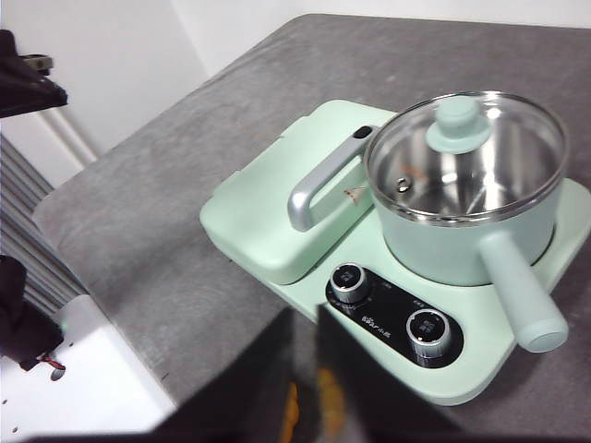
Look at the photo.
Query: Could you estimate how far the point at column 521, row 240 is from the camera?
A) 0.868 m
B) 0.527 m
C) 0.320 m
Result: C
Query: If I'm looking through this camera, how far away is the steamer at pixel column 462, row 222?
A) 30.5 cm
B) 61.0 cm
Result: A
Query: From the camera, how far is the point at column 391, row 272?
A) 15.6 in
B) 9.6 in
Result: A
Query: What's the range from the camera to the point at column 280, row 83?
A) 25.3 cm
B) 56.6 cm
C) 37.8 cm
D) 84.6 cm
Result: D
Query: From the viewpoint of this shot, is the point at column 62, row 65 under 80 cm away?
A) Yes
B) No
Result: B
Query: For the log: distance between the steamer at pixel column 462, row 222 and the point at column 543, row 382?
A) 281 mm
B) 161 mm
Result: B
